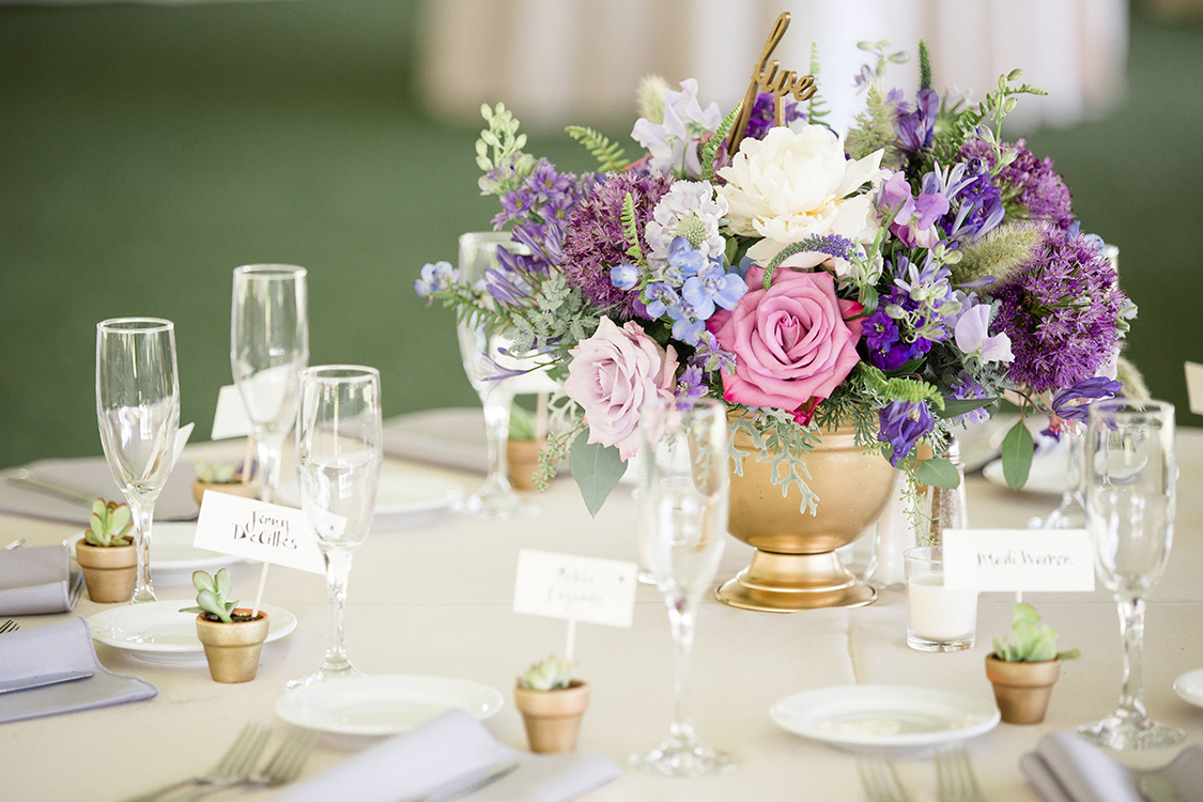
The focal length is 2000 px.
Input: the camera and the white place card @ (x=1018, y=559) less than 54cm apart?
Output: No
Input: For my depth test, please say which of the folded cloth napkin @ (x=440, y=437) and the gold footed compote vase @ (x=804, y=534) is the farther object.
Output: The folded cloth napkin
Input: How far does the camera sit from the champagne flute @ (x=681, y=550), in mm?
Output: Roughly 1123mm
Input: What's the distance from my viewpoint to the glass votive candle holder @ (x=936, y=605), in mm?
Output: Roughly 1308mm
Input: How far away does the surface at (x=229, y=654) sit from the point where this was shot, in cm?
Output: Roughly 124.5cm
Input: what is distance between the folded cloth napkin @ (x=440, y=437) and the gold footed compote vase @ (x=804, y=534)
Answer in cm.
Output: Roughly 67.9cm
